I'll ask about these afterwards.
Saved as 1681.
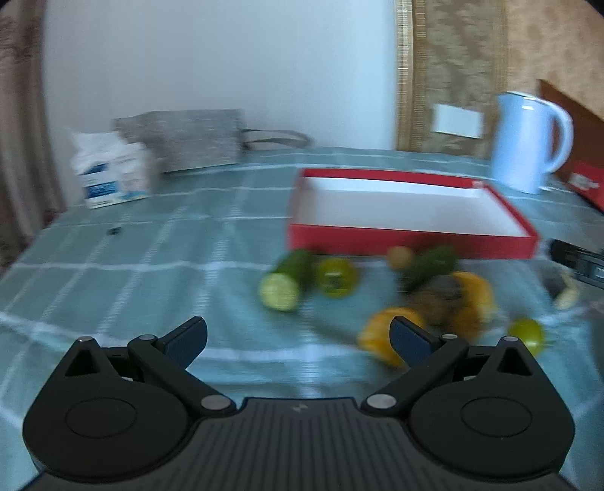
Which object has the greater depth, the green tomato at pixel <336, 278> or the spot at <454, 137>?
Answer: The spot at <454, 137>.
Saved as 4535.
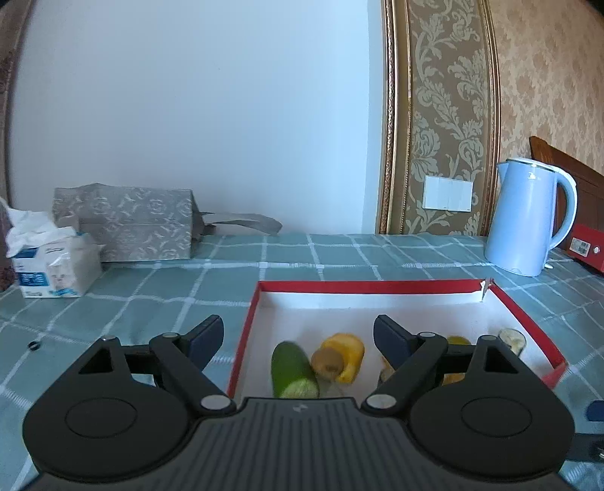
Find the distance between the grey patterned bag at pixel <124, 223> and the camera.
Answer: 41.9 cm.
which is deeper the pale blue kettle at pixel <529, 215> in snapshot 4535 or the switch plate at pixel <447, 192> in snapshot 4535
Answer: The switch plate.
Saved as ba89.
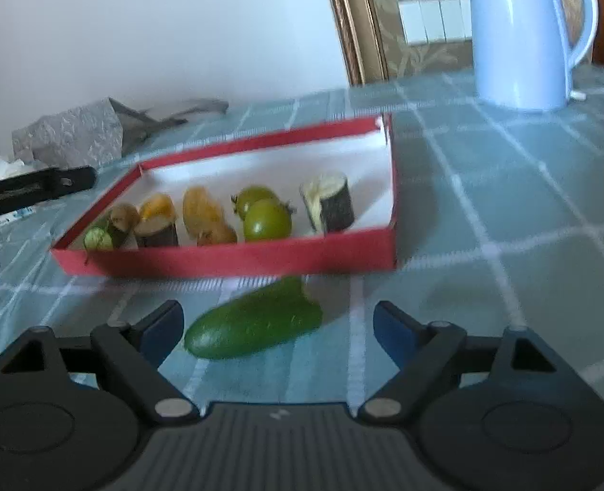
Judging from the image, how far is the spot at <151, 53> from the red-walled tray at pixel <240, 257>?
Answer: 77.3 cm.
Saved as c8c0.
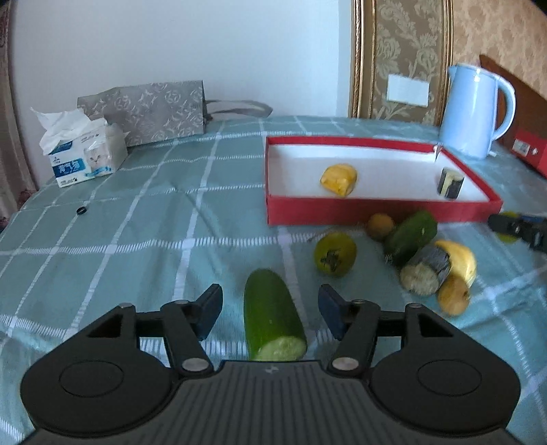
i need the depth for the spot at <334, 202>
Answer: 23.4 cm.
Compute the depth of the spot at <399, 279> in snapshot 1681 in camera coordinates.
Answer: 23.5 cm.
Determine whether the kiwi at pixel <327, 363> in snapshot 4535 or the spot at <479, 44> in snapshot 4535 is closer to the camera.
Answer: The kiwi at pixel <327, 363> in snapshot 4535.
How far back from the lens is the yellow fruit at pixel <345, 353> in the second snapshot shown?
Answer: 22.6 cm.
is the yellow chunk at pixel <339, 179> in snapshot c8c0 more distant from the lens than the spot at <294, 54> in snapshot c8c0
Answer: No.
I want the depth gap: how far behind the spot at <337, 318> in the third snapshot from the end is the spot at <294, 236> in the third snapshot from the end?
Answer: 27.5 cm.
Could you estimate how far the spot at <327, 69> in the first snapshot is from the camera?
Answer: 71.2 cm.
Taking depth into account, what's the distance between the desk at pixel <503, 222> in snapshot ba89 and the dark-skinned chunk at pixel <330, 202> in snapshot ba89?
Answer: 13.1 cm.
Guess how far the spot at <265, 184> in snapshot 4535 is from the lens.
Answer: 73.6 cm.
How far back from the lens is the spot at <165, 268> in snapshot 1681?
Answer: 27.6 cm.
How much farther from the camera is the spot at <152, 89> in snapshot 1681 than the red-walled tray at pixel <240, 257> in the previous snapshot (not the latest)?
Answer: 46.5 cm.
